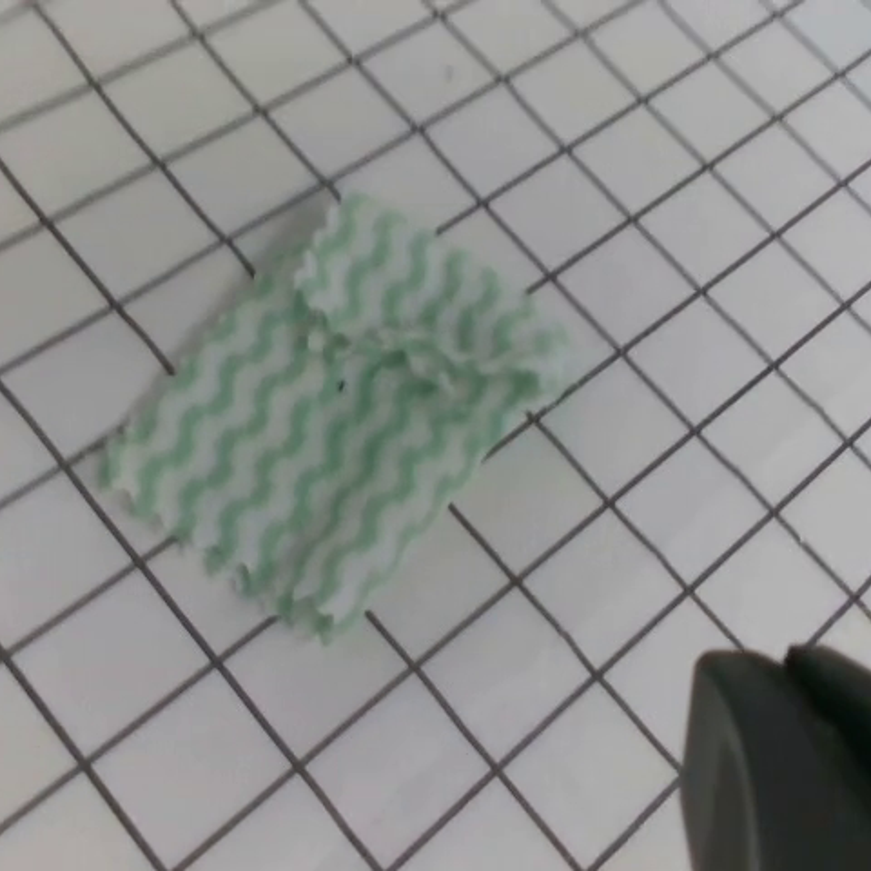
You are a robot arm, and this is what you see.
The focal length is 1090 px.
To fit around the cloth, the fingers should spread 10 cm.
